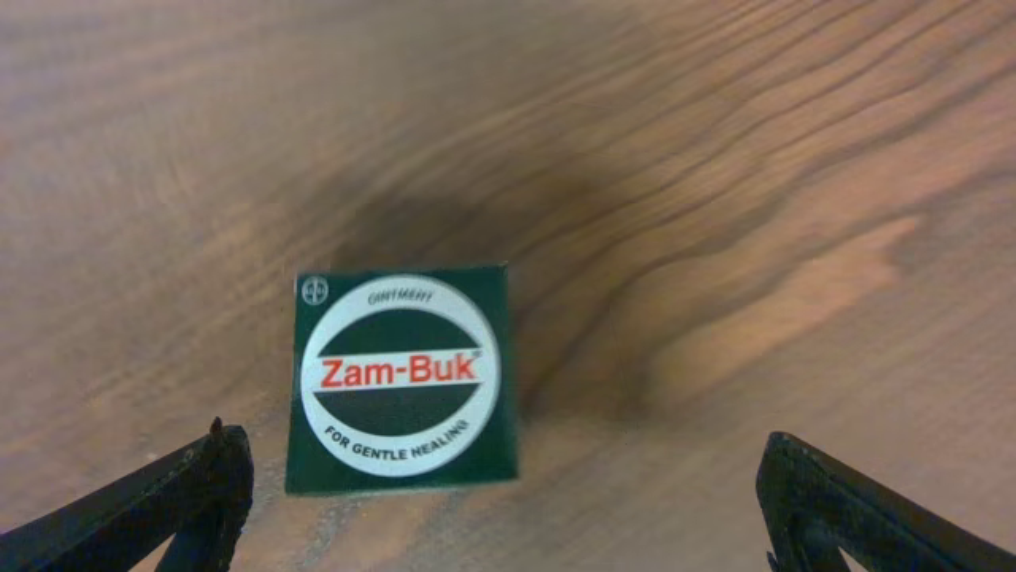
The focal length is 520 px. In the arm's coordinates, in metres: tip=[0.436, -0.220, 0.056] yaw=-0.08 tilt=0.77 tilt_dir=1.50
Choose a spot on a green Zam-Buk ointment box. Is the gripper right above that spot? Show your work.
Green Zam-Buk ointment box: pixel (404, 372)
Where the gripper would land: (504, 470)
Gap right in the image ≈ -0.029 m
Gap up in the image ≈ 0.026 m
Image right, in the arm's axes = (cos(yaw), sin(yaw)) = (cos(-0.08), sin(-0.08)) = (0.997, -0.080)
Image up, in the arm's axes = (-sin(yaw), cos(yaw)) = (0.080, 0.997)
Move = gap right * image right + gap up * image up = -0.029 * (0.997, -0.080) + 0.026 * (0.080, 0.997) = (-0.027, 0.028) m
New position = tip + move = (0.436, -0.220) + (-0.027, 0.028) = (0.409, -0.192) m
Distance to move = sqrt((-0.027)^2 + 0.028^2) = 0.039 m
Lined up (within 0.02 m)? 0.039 >= 0.02, so no
